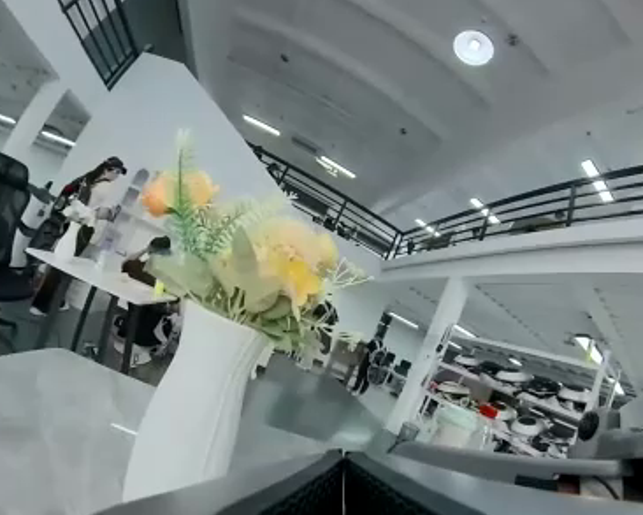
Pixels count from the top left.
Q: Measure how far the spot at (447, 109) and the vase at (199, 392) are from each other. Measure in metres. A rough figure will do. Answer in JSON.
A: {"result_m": 6.62}
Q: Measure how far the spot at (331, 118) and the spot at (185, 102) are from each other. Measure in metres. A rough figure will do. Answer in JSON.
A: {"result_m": 4.34}
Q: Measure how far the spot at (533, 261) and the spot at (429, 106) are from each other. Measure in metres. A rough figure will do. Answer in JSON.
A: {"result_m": 4.49}
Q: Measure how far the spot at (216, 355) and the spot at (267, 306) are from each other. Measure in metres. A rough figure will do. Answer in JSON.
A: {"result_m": 0.06}
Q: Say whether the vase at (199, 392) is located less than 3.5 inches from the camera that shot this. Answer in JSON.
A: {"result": false}
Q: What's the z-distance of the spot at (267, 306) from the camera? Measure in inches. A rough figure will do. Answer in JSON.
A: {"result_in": 8}
